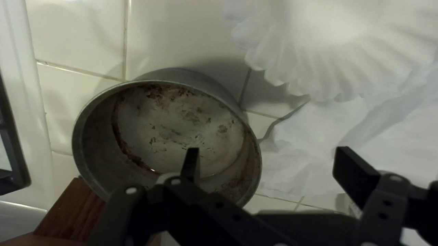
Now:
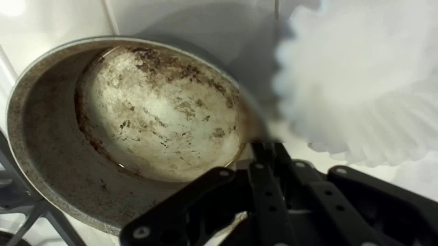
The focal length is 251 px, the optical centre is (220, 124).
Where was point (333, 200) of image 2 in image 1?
on the gripper
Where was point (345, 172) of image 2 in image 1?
on the gripper
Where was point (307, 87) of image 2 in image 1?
out of view
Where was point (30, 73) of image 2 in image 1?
moved
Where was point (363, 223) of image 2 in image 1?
on the gripper
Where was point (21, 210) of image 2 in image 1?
out of view
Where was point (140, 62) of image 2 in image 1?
moved
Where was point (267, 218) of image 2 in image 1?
on the gripper
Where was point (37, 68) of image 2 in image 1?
moved
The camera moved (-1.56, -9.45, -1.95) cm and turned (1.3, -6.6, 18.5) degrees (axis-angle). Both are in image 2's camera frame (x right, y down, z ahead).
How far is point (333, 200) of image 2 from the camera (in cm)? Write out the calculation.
Same point in image 1: it moves with the camera, so can't triangulate
Depth ≈ 9.3 cm
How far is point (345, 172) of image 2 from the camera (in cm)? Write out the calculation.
Same point in image 1: it moves with the camera, so can't triangulate
Depth ≈ 11.9 cm
